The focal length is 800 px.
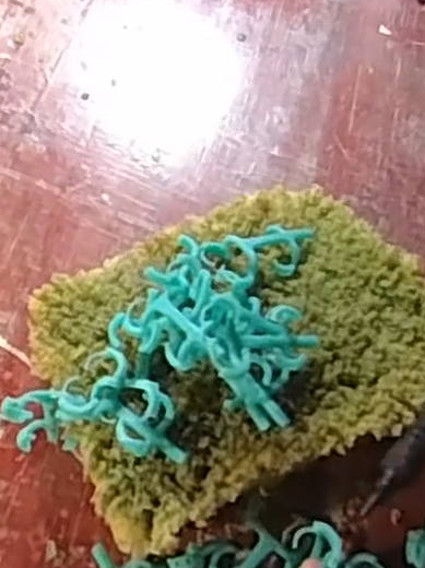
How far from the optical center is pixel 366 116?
0.348 metres

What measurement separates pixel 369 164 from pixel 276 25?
8.4 cm

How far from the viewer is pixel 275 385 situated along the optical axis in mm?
256

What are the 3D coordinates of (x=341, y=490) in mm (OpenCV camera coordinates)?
(45, 70, 294)

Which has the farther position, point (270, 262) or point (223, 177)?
point (223, 177)

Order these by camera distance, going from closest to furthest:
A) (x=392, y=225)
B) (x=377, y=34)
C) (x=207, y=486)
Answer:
(x=207, y=486), (x=392, y=225), (x=377, y=34)

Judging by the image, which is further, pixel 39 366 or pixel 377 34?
pixel 377 34

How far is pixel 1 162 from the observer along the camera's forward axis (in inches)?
13.26

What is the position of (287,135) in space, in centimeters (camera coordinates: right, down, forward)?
(3.3, -6.5, 34.3)

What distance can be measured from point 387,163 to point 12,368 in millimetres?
174

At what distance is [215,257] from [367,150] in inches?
4.14

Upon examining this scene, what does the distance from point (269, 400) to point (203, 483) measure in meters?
0.032

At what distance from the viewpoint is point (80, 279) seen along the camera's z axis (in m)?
0.287

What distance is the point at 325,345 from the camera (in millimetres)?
271

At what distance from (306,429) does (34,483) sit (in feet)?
0.325

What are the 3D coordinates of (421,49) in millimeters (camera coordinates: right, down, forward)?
(98, -109, 362)

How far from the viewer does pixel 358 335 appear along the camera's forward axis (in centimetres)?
27.6

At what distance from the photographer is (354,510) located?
0.290 meters

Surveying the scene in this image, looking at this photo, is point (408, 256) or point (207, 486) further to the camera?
point (408, 256)

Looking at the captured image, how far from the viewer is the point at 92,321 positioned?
27.6cm

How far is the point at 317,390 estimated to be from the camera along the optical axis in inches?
10.42

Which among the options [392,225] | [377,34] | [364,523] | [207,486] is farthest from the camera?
[377,34]
